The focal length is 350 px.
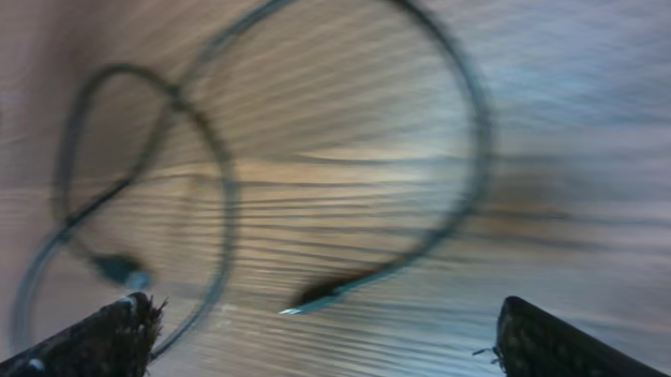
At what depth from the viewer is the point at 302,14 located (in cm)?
17.0

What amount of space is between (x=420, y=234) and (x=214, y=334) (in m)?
0.138

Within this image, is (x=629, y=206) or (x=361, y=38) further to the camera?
(x=361, y=38)

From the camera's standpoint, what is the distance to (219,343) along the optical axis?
0.670 ft

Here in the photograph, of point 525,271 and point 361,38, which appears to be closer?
point 525,271

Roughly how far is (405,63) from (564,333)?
0.383ft

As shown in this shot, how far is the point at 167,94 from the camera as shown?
8.31 inches

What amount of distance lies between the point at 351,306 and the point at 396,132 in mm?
85

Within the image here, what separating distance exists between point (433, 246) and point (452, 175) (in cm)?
3.2

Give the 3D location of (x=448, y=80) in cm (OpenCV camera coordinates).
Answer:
(4.7, -4.5, 14.4)

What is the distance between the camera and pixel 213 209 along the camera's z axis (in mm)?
200

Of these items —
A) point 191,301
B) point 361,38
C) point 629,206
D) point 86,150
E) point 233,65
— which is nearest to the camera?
point 629,206

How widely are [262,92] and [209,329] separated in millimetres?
142

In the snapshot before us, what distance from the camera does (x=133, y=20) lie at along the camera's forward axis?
0.221 meters

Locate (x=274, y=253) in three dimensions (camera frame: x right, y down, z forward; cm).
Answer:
(-3.2, 3.4, 18.5)

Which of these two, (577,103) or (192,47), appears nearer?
(577,103)

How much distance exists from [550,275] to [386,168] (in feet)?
0.251

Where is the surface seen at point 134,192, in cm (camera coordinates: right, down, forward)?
(-13.4, 0.3, 22.8)

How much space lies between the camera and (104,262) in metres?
0.243

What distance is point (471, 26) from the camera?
0.139 metres

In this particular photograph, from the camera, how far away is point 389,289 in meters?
0.160

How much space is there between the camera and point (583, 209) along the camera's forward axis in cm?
12.7

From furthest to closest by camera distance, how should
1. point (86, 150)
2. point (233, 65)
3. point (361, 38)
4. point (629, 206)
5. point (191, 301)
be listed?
point (86, 150)
point (191, 301)
point (233, 65)
point (361, 38)
point (629, 206)
